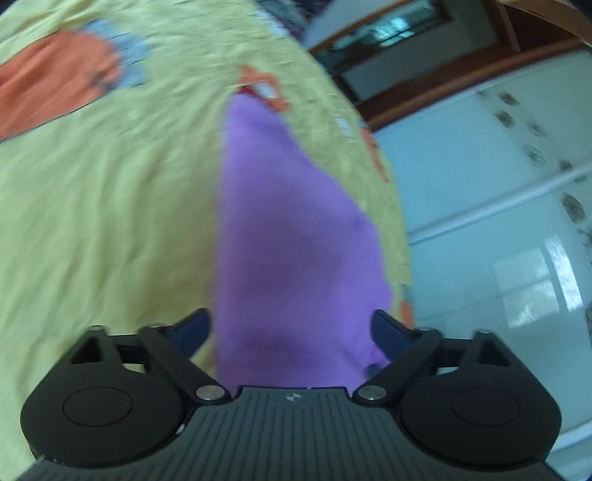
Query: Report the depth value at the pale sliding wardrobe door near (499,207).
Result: 72.4 cm
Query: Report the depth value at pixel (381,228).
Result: 49.6 cm
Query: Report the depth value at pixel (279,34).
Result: 46.4 cm
